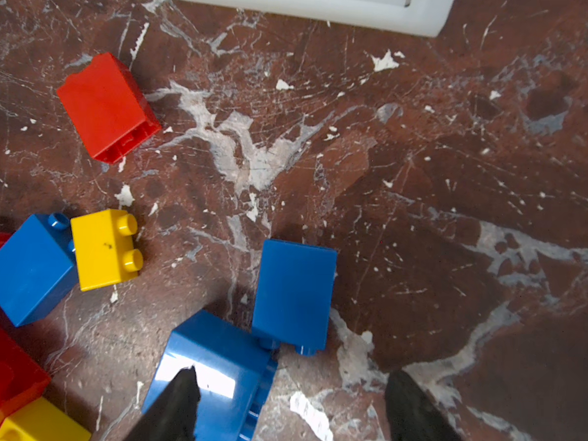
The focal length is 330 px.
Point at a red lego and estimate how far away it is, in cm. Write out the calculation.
Pixel: (110, 113)
Opposite edges: (76, 126), (140, 89)
Size in the image = sqrt((140 - 76)**2 + (126 - 89)**2) = 74 px
Actual size ~ 3.4 cm
Depth = focal length * actual size / size in the image = 330 * 3.4 / 74 = 15.2 cm
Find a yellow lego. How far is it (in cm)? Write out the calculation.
Pixel: (107, 254)
Opposite edges: (101, 211), (113, 283)
Size in the image = sqrt((113 - 101)**2 + (283 - 211)**2) = 73 px
Actual size ~ 3.1 cm
Depth = focal length * actual size / size in the image = 330 * 3.1 / 73 = 14.0 cm
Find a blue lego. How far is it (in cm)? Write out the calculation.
Pixel: (28, 275)
Opposite edges: (8, 240), (65, 294)
Size in the image = sqrt((65 - 8)**2 + (294 - 240)**2) = 79 px
Actual size ~ 3.5 cm
Depth = focal length * actual size / size in the image = 330 * 3.5 / 79 = 14.6 cm
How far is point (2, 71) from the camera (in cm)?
18.2
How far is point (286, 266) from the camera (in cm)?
14.2
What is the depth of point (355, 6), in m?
0.130
